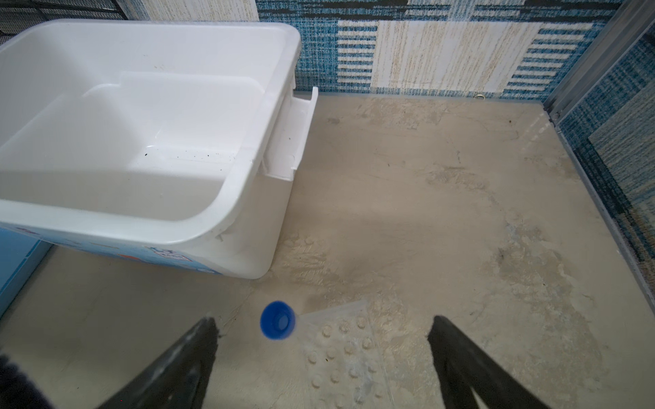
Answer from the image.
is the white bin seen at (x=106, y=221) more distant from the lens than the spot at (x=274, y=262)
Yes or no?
No
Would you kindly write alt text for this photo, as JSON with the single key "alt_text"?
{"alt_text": "A wrist-camera view of a white plastic tub, a small blue round object and a clear bumpy sheet on a worn pale surface, with dark gripper fingers in the foreground."}
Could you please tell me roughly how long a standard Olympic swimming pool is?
A standard Olympic swimming pool is 50 metres long.
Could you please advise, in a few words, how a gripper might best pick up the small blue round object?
Pinch gently across its sides.
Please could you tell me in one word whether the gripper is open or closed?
Open
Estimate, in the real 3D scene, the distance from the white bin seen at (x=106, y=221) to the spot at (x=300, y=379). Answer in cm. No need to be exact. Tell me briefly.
Estimated: 21 cm.
